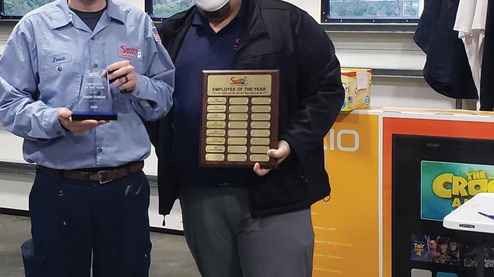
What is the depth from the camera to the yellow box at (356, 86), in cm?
334.6
